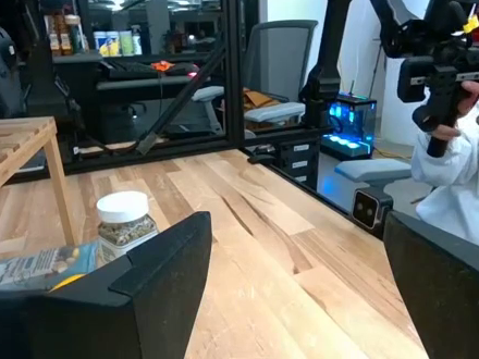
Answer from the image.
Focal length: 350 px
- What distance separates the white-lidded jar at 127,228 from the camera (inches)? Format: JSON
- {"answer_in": 12.4}
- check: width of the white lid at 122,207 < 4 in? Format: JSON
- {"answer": true}
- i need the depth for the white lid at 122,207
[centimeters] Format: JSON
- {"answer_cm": 31.7}
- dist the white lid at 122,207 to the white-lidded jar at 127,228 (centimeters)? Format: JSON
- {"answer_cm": 2.0}
